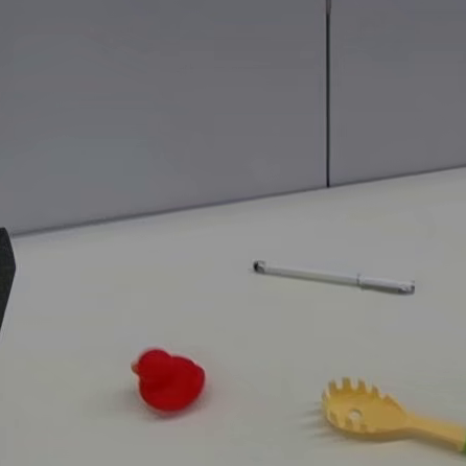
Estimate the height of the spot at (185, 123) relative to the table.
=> 0.097 meters
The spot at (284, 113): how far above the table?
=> 0.092 meters
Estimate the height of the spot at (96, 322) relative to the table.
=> 0.000 meters
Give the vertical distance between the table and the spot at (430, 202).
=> 0.000 meters
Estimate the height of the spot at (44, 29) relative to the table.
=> 0.204 meters
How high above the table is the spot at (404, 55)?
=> 0.130 meters
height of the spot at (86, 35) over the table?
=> 0.195 meters
